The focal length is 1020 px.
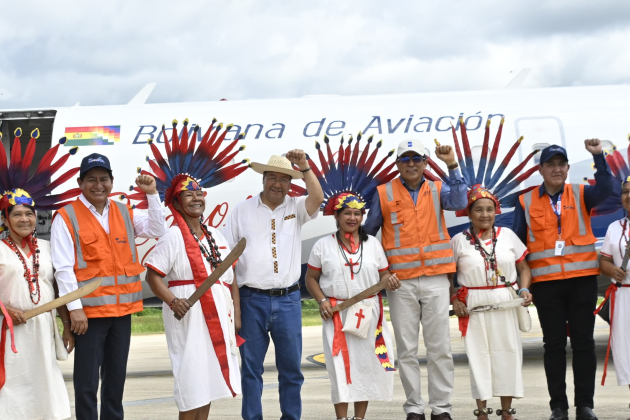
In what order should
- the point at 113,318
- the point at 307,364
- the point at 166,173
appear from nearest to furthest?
the point at 113,318 → the point at 166,173 → the point at 307,364

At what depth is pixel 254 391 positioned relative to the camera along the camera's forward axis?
682 centimetres

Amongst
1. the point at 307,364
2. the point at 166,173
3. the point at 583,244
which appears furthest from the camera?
the point at 307,364

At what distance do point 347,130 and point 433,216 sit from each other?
16.9ft

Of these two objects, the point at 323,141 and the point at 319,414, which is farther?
the point at 323,141

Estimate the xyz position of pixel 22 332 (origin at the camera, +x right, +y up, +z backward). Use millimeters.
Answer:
(-1743, -729, -6033)

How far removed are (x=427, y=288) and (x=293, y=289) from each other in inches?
37.6

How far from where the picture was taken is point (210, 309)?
6.51m

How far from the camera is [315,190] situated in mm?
6752

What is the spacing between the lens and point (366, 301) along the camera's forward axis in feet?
23.1

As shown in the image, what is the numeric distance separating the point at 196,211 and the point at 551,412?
316 centimetres

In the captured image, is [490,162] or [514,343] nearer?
[514,343]

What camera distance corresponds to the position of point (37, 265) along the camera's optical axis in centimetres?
613

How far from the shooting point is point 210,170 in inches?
479

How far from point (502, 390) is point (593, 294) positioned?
998mm

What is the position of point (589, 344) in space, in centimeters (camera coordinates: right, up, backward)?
(198, -97, -738)

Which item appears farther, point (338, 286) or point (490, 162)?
point (490, 162)

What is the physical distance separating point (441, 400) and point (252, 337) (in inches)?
56.5

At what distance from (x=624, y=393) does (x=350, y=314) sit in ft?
12.3

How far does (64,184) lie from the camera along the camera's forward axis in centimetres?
1177

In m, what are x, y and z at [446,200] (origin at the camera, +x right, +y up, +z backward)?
(0.94, 0.07, -7.33)

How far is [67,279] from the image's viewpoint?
6055mm

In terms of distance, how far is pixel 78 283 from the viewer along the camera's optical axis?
6167mm
